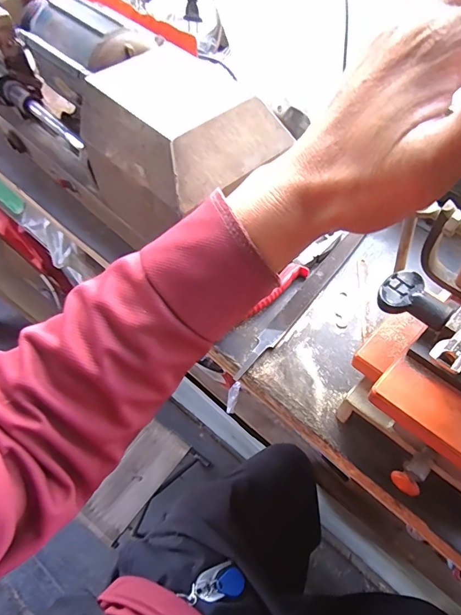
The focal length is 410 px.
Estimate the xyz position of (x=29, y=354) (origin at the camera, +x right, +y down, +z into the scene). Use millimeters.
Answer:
(-109, 28, 243)

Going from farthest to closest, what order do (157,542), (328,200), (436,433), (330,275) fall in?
(157,542), (330,275), (436,433), (328,200)

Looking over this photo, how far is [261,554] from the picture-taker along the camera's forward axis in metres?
0.581

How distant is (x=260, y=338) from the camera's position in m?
0.397

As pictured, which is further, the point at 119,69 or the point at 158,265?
the point at 119,69

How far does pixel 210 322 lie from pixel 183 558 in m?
0.382

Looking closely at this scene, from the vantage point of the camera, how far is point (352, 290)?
1.391 feet

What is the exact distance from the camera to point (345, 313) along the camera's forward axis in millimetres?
411

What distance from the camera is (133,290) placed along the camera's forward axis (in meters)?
0.239

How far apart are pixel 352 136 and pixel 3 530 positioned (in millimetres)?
269

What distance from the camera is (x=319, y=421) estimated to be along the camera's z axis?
1.149ft

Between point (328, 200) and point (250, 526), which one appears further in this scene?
point (250, 526)

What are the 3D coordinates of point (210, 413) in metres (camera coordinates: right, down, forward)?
(-0.048, 0.289, 1.093)

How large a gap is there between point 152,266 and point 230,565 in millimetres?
419

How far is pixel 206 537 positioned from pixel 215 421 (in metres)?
0.591

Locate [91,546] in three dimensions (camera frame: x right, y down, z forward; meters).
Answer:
(-0.334, 0.586, 0.984)

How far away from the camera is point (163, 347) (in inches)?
9.45

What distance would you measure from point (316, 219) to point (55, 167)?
1.314 ft

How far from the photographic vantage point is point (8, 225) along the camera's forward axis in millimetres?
1274

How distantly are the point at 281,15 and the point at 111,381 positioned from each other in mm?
608

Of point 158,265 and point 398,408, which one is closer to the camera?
point 158,265

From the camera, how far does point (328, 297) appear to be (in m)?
0.422

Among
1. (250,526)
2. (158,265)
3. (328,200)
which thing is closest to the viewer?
(328,200)
